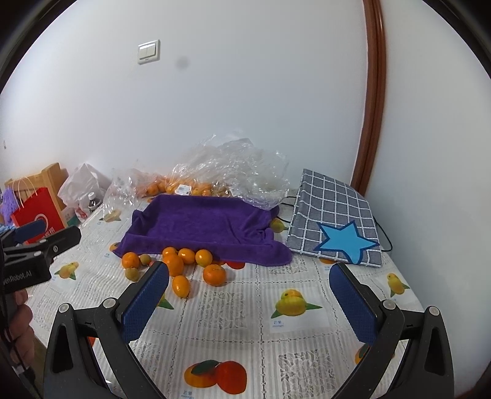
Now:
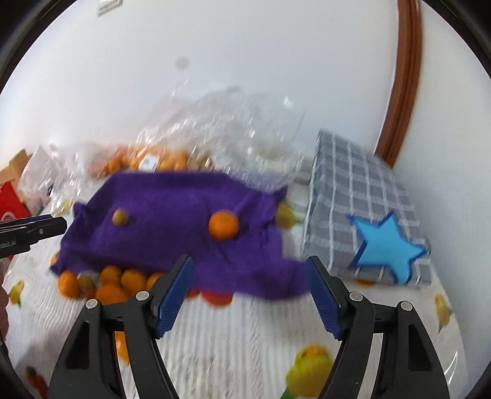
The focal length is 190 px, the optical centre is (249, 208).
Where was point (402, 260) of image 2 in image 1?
[356, 248]
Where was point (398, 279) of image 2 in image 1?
[351, 260]
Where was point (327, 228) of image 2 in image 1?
[303, 229]
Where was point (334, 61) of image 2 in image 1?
[314, 115]
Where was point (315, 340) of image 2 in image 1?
[293, 287]
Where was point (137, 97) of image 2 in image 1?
[172, 139]
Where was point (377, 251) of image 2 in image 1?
[337, 243]
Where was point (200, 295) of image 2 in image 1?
[226, 264]
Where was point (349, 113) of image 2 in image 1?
[328, 153]
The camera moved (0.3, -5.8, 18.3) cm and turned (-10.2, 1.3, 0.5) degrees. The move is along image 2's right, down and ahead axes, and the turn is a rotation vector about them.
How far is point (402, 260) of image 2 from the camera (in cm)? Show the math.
Match in image 1: (356, 248)
Lens distortion: too large to triangulate
Estimated depth ≈ 21.1 cm
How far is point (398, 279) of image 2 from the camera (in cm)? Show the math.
Match in image 1: (351, 260)
Lens distortion: too large to triangulate
Estimated depth ≈ 19.1 cm
